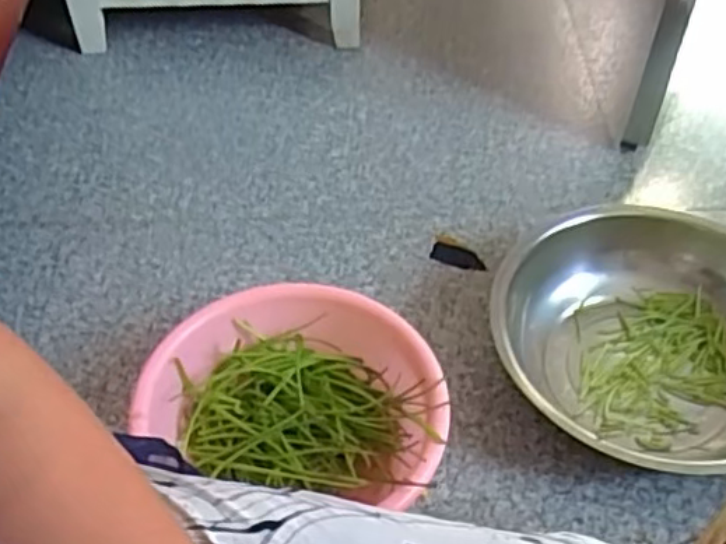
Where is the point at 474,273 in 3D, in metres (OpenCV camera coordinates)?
(0.150, 0.005, 1.119)

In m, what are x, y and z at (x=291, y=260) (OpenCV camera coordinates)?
(-0.097, -0.012, 1.140)

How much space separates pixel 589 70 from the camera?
56.42 inches

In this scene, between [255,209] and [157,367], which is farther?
[255,209]

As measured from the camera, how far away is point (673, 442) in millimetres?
950

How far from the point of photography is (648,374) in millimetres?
1016

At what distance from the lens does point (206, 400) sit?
916 mm

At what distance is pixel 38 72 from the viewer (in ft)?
4.630

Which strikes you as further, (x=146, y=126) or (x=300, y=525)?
(x=146, y=126)

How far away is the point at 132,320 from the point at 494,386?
1.518ft

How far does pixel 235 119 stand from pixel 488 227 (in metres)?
0.453

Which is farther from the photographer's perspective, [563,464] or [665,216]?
[665,216]

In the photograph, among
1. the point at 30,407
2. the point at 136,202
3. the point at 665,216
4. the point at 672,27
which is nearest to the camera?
the point at 30,407

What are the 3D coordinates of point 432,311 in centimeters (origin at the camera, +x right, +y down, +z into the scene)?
(9.1, 5.4, 108.1)

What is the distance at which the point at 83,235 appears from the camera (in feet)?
3.783

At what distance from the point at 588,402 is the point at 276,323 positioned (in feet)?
1.257

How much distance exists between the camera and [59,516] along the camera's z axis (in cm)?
34.3

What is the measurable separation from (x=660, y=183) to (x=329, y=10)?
59.9 cm

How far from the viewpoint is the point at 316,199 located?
119.8cm

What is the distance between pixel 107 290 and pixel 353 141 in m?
0.440

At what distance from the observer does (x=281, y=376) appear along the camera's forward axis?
938 millimetres

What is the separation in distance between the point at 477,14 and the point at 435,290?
0.610 m

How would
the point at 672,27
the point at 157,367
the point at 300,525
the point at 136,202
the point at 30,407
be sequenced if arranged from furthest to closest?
1. the point at 672,27
2. the point at 136,202
3. the point at 157,367
4. the point at 300,525
5. the point at 30,407
